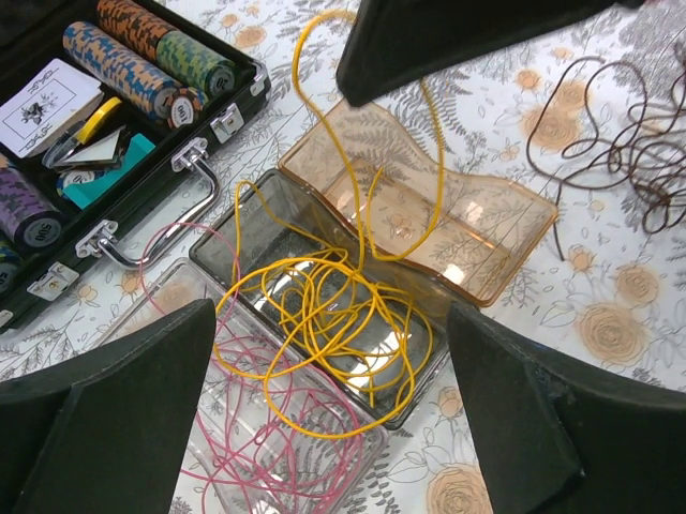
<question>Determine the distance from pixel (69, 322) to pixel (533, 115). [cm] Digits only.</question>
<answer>40.9</answer>
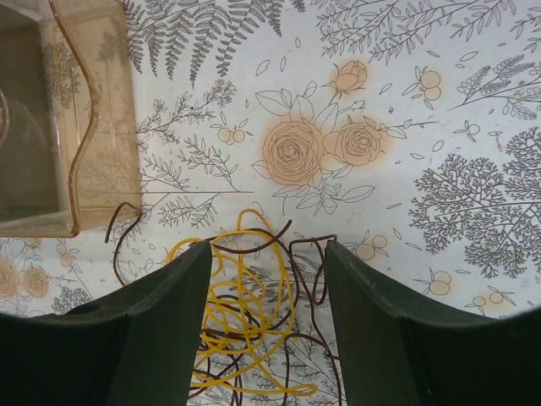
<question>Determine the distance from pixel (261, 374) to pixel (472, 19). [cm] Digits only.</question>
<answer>25.6</answer>
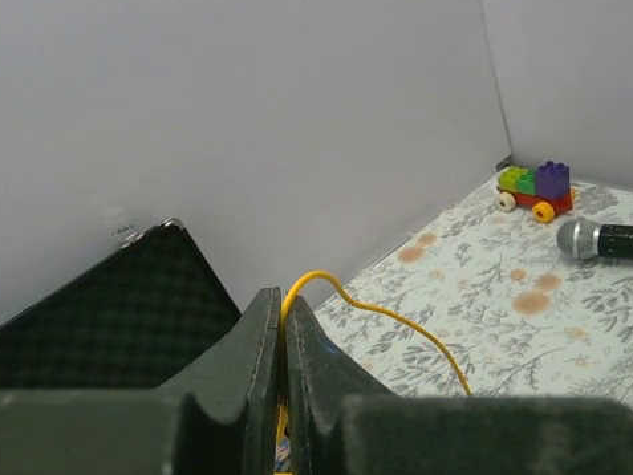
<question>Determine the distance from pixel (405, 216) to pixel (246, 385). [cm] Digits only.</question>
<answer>76.4</answer>
